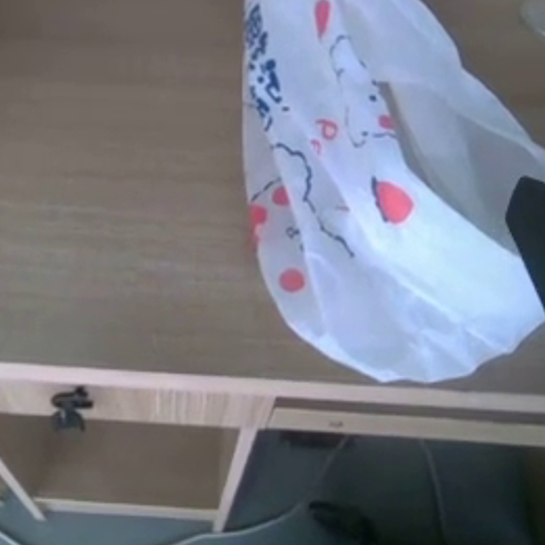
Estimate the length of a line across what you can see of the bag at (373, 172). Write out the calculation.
Actual size ≈ 28.9 cm
Endpoints: (245, 25), (520, 342)
Size in pixels = √((520 - 245)² + (342 - 25)²) = 420 px
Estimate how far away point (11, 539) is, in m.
1.048
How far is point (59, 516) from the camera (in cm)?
106.7
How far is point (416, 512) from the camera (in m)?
1.079
